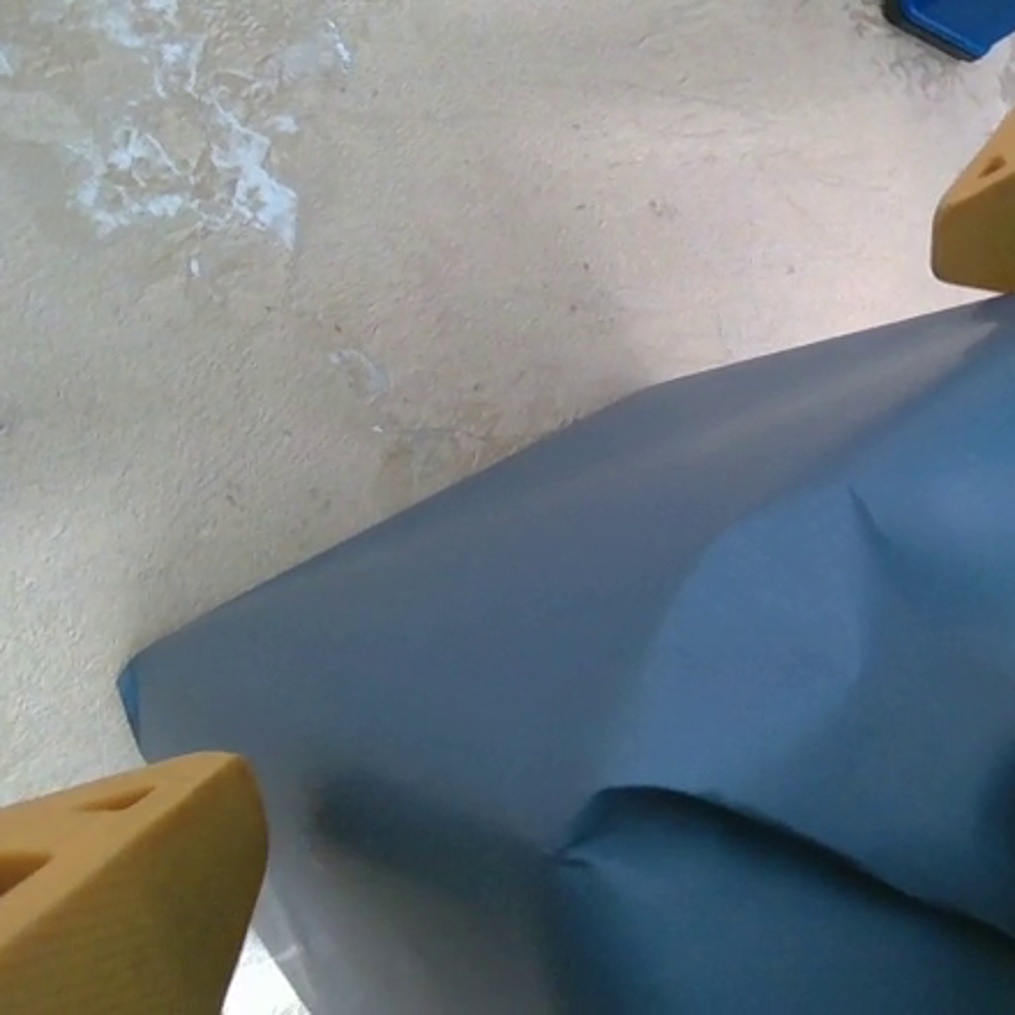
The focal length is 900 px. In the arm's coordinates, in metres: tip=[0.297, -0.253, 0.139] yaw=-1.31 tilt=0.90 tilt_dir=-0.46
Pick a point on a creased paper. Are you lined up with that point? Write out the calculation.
Creased paper: pixel (723, 647)
Where the gripper would land if it went straight down: (651, 783)
Error right in the picture ≈ -0.006 m, after correcting for the viewing angle (in raw pixels, the point is right of the landing spot)
Error up in the picture ≈ 0.014 m
Picture right, in the arm's axes = (cos(yaw), sin(yaw)) = (cos(-1.31), sin(-1.31)) = (0.258, -0.966)
Picture up, in the arm's axes = (-sin(yaw), cos(yaw)) = (0.966, 0.258)
Move = error right × picture right + error up × picture up = -0.006 × (0.258, -0.966) + 0.014 × (0.966, 0.258) = (0.012, 0.009) m
New position = tip + move = (0.297, -0.253) + (0.012, 0.009) = (0.309, -0.244) m
Length of the move = √(0.012² + 0.009²) = 0.015 m
Lined up (within 0.02 m)? 0.015 < 0.02, so yes
